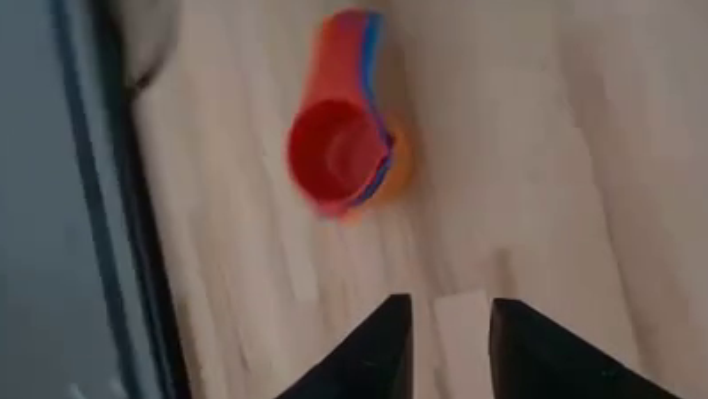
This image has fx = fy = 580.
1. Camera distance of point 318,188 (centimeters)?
It's about 42.0 cm away.
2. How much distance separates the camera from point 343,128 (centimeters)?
That's 42.5 cm.
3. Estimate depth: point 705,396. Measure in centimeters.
34.2 cm.
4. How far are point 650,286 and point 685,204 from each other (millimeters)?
Just about 58 mm.
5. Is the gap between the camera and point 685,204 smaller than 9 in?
No.
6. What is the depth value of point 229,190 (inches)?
The camera is 20.1 in from point 229,190.
